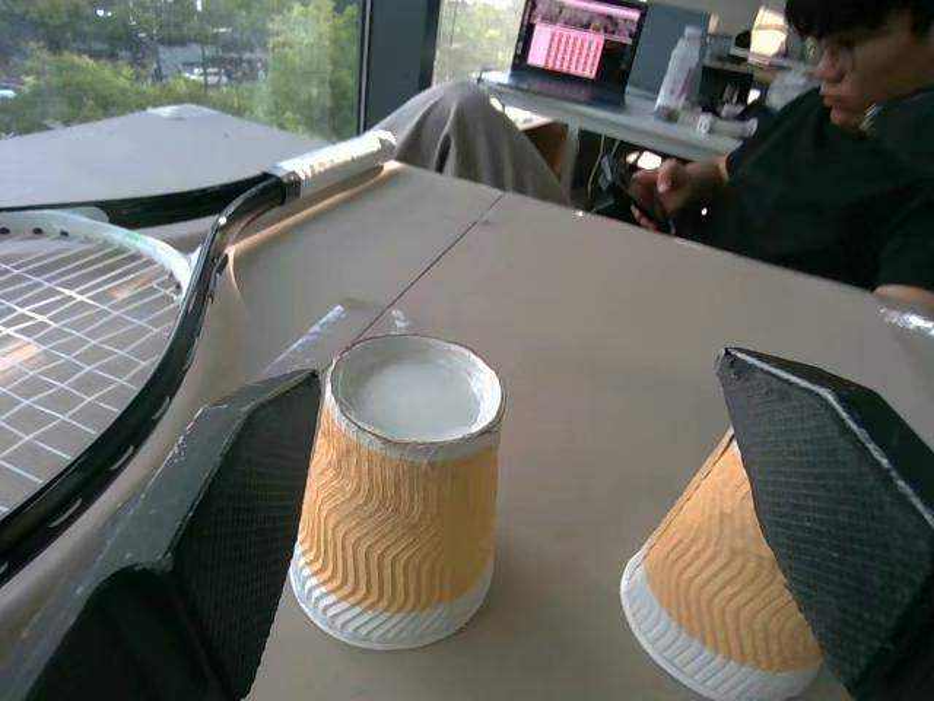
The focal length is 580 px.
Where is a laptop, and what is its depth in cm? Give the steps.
Position in the image: (575, 44)
Edges: (520, 32), (634, 58)
Apparent size = sqrt((634 - 520)^2 + (58 - 32)^2) = 117 px
True size: about 28.8 cm
Depth = focal length * true size / apparent size = 580 * 28.8 / 117 = 142.8 cm
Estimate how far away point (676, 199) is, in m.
0.946
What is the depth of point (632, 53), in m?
1.395
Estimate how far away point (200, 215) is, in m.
0.409
